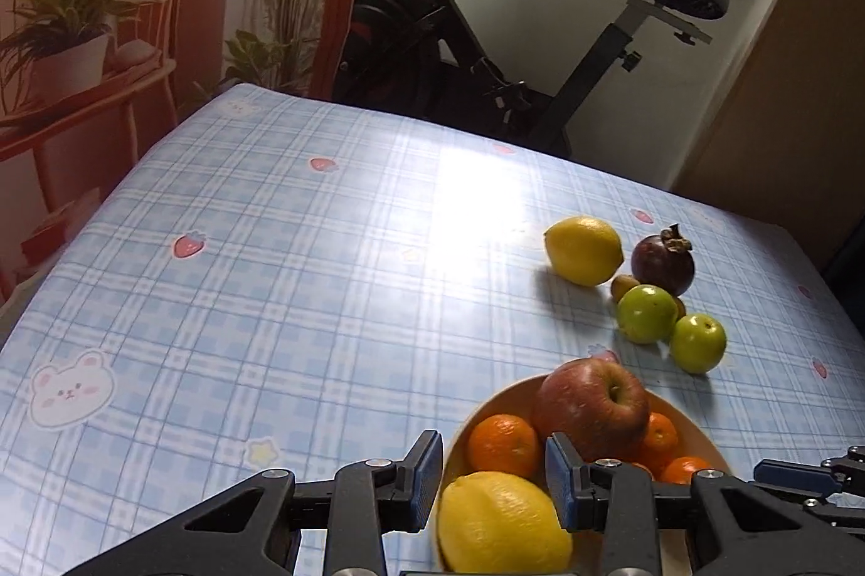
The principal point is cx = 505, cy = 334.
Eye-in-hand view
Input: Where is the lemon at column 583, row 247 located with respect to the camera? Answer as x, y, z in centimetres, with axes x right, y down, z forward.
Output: (6.9, -6.6, 35.0)
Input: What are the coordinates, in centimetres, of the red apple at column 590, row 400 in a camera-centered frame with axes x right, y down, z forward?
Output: (4.8, 3.3, 22.5)
